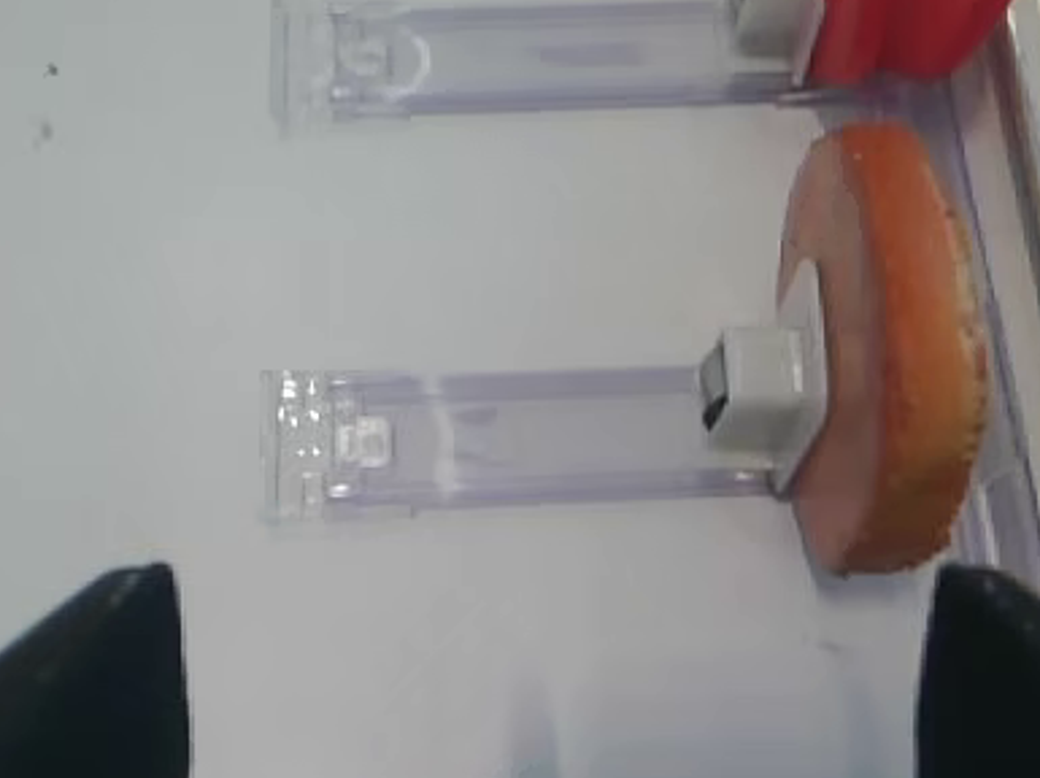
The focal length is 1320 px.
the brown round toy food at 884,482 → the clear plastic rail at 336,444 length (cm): 13.9
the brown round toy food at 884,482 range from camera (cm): 24.6
